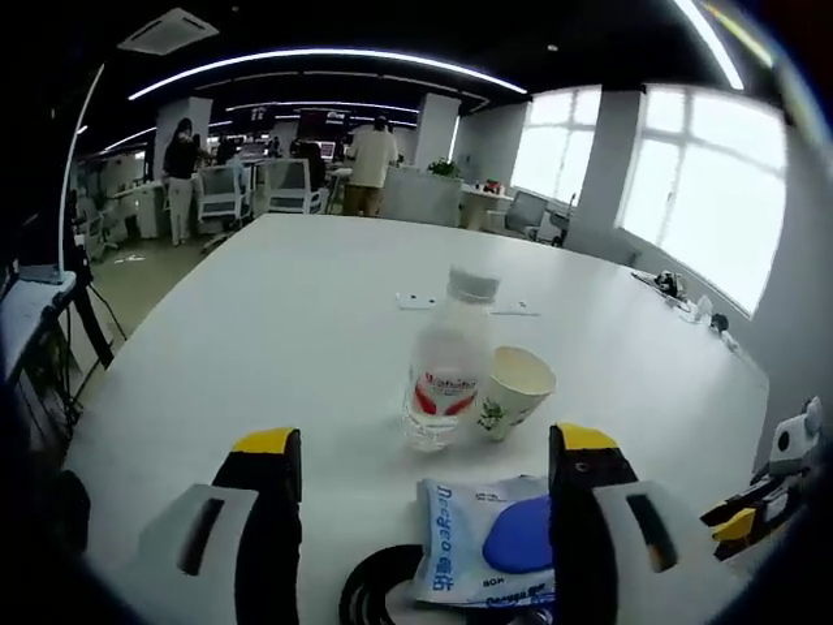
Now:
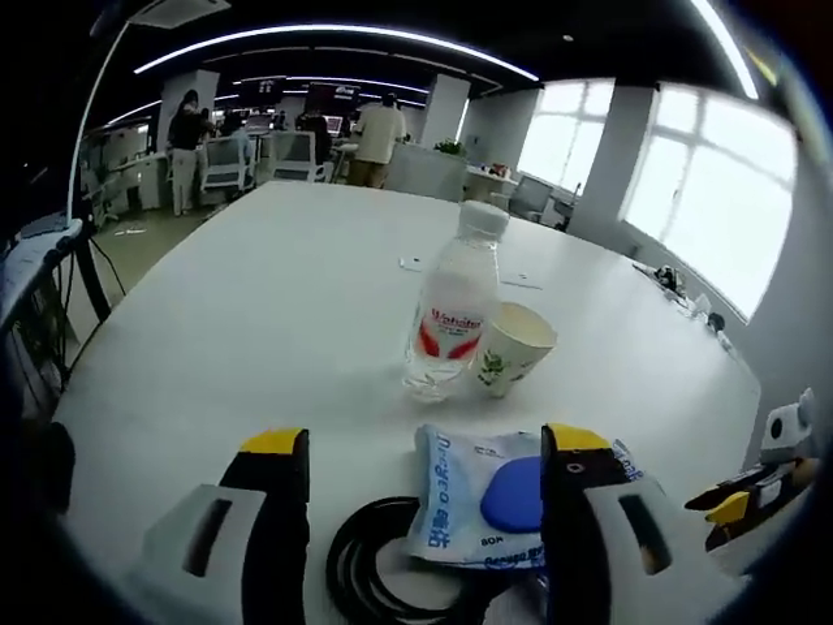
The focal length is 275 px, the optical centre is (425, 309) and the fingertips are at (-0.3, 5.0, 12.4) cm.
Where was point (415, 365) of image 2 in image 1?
[413, 420]
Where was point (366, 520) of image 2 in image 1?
[374, 565]
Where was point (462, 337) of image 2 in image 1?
[458, 397]
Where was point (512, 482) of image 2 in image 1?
[514, 524]
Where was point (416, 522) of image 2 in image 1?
[421, 569]
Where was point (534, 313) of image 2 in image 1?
[531, 354]
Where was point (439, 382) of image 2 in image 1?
[438, 434]
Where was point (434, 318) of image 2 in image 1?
[428, 381]
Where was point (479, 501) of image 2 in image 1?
[481, 546]
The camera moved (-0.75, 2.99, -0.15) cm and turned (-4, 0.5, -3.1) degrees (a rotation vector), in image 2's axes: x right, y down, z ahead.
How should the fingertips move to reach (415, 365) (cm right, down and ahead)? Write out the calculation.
In image 1: (413, 420)
Lens distortion: too large to triangulate
Depth by eye ≈ 22.3 cm
Right of the camera = (x − centre x) × depth ÷ focal length = (415 − 425) × 22.3 ÷ 275 = -0.8 cm
Down from the camera = (y − centre y) × depth ÷ focal length = (365 − 309) × 22.3 ÷ 275 = 4.5 cm
From the fingertips = (right, down, depth) − fingertips = (-0.8, 4.5, 22.3) − (-0.3, 5.0, 12.4) = (-0.5, -0.5, 9.9) cm
Between the fingers? no
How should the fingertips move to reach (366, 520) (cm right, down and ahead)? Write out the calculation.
In image 1: (374, 565)
Lens distortion: too large to triangulate
Depth by eye ≈ 13.6 cm
Right of the camera ≈ -3.8 cm
Down from the camera ≈ 13.6 cm
From the fingertips = (right, down, depth) − fingertips = (-3.8, 13.6, 13.6) − (-0.3, 5.0, 12.4) = (-3.5, 8.6, 1.2) cm
Between the fingers? no
